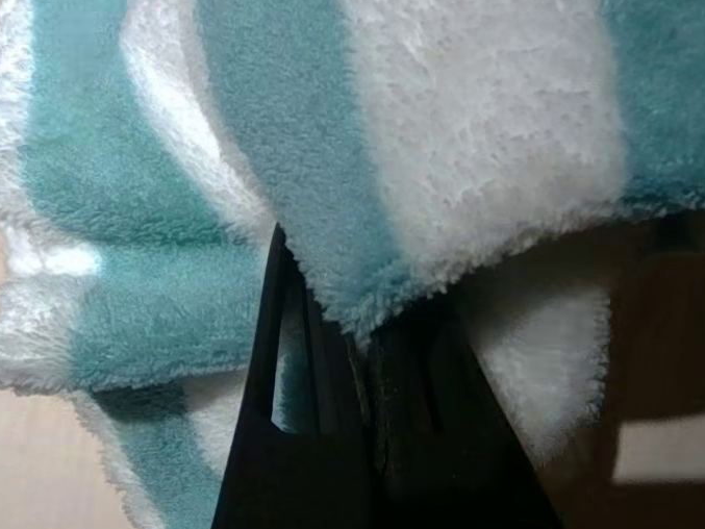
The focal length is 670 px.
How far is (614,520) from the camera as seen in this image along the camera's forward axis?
24.1cm

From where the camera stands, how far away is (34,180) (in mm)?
133

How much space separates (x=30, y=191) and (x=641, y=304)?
0.696ft

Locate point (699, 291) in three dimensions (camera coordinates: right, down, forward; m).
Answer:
(0.124, 0.010, 0.254)

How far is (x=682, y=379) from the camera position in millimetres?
249

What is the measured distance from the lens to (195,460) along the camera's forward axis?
0.475 ft

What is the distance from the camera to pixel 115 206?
0.13 meters

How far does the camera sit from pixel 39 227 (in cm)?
13.4

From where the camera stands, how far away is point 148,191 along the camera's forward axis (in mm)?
128

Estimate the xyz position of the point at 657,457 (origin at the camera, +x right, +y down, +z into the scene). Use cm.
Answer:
(10.6, 6.8, 24.4)

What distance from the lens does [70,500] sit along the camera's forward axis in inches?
10.64

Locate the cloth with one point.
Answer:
[419, 86]
